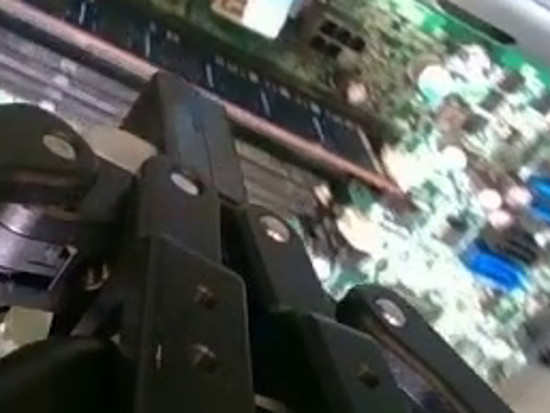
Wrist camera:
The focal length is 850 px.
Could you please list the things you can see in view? I can see a black gripper, a green circuit board, memory modules, slots, and some blue connectors.
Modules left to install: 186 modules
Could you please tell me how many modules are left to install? There are 186 modules left to install.
Find how much deeper the point at (469, 354) is than the ram at (46, 13) in this image. Roughly 0.107 m.
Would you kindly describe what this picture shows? A black robotic gripper is reaching over a green computer circuit board with long memory modules and slots, and part of the board is brightly lit.
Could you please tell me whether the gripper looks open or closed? It looks mostly closed.
distance camera the point at (521, 208) Roughly 0.248 m.
Which has more distance from the camera: the point at (39, 97) or the point at (358, 277)? The point at (358, 277).
